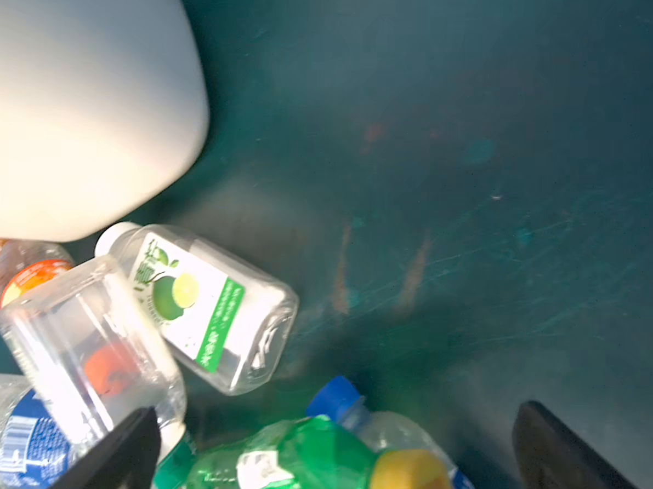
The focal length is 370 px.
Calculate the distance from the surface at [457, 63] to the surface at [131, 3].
8.4 in

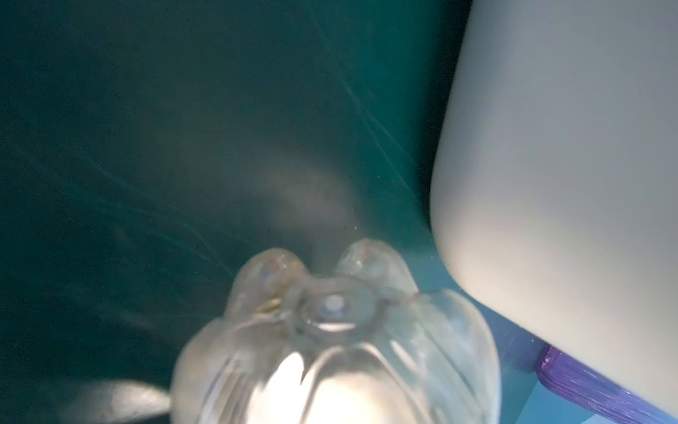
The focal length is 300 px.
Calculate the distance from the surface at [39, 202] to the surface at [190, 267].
1.1 in

